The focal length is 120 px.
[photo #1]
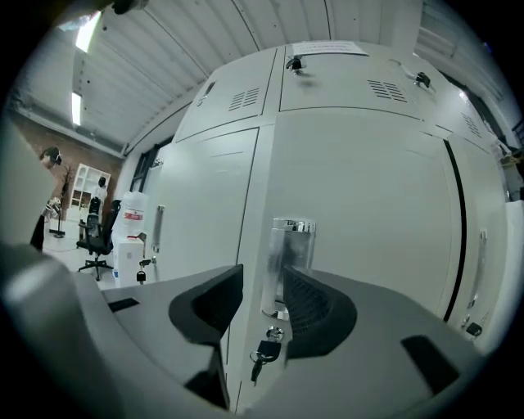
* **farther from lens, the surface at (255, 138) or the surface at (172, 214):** the surface at (172, 214)
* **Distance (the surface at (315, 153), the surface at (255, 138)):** 10 centimetres
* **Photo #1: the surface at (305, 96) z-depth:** 17 centimetres
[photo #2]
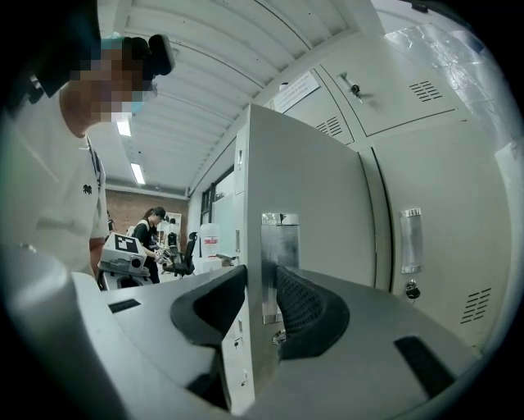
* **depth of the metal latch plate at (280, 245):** 11 centimetres
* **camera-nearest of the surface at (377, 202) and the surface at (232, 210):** the surface at (377, 202)
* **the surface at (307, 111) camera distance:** 34 centimetres
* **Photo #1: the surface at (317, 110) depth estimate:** 15 centimetres
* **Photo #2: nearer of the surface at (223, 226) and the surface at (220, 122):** the surface at (220, 122)
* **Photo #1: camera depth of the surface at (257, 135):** 18 centimetres
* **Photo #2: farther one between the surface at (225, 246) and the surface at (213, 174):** the surface at (213, 174)
